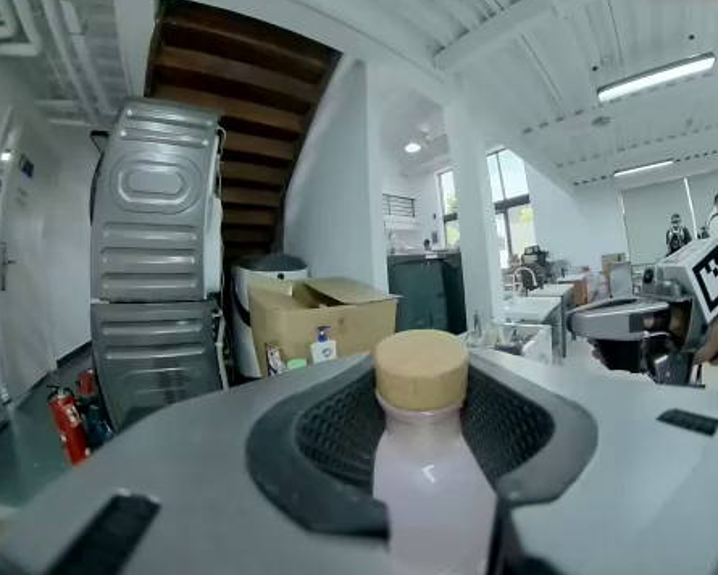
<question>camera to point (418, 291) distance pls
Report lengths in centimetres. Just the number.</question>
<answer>168.0</answer>
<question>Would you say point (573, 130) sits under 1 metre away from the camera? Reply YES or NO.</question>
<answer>NO</answer>
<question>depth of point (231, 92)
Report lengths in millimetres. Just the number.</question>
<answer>1361</answer>
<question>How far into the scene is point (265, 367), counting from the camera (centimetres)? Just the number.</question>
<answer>107.9</answer>
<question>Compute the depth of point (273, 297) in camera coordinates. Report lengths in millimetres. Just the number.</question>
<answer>1146</answer>
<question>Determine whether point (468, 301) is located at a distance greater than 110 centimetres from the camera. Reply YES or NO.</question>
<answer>YES</answer>
